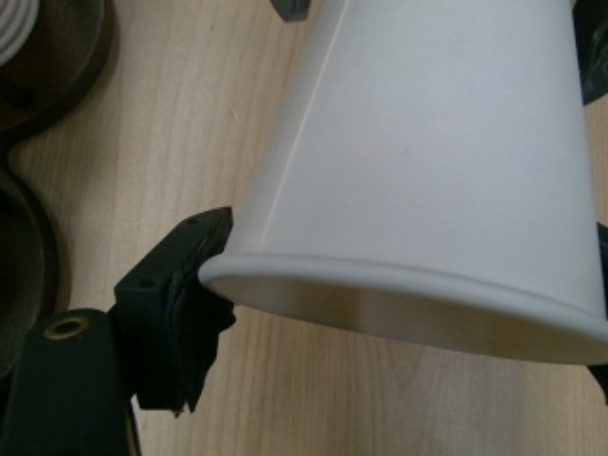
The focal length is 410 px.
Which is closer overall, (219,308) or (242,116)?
(219,308)

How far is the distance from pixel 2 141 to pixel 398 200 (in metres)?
0.162

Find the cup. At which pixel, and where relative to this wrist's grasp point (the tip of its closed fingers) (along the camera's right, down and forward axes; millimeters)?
[434,162], offset (-3, -16, -60)

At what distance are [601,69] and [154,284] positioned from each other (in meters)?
0.095

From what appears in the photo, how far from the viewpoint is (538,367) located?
16.6 centimetres

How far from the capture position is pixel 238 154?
0.562 feet

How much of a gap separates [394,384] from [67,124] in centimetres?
16.3

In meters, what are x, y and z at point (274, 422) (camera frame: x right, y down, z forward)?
(-0.011, 0.073, 0.155)

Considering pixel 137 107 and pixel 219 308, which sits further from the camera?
pixel 137 107

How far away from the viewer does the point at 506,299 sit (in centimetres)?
4.7

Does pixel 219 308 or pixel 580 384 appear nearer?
pixel 219 308

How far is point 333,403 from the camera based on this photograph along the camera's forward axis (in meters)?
0.158

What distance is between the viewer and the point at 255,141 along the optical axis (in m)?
0.173

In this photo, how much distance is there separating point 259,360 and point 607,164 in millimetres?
183

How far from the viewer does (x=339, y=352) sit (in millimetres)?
161

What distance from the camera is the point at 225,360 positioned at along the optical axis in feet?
0.517

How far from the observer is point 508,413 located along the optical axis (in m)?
0.162

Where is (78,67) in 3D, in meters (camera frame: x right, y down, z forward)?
(-0.083, -0.060, 0.161)
